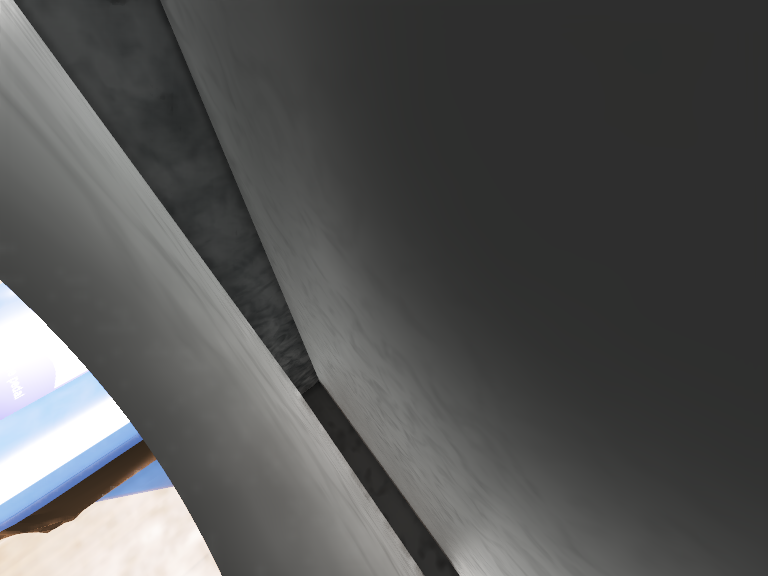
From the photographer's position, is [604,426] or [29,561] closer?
[604,426]

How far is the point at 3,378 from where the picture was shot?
1.169 feet

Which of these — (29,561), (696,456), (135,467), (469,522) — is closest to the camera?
(696,456)

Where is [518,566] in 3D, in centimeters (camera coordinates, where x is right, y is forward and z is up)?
(9.7, 22.2, -20.1)

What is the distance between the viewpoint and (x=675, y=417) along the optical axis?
0.197 feet

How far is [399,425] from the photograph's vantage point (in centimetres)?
28.9

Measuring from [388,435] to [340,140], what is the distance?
0.364m

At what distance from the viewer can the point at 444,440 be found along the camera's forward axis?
0.646ft

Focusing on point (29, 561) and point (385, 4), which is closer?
point (385, 4)

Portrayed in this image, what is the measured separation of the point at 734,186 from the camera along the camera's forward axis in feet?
0.122

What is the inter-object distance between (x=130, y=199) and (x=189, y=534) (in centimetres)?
91.9

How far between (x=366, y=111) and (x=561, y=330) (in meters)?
0.075

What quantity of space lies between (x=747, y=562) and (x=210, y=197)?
1.101 ft

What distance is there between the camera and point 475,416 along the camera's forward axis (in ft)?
0.449

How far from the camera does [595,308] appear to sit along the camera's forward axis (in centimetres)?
6.1

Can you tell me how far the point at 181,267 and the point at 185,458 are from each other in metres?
0.076

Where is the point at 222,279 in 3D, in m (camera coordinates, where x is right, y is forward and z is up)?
(-0.182, 0.347, 0.010)

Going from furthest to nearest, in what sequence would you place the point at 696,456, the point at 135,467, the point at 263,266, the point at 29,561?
1. the point at 29,561
2. the point at 135,467
3. the point at 263,266
4. the point at 696,456

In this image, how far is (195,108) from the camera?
8.47 inches

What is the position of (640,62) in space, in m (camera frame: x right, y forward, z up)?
(0.032, 0.038, 0.028)

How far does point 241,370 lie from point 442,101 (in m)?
0.068

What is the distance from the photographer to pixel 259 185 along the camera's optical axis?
8.53 inches

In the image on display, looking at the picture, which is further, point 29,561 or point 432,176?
point 29,561
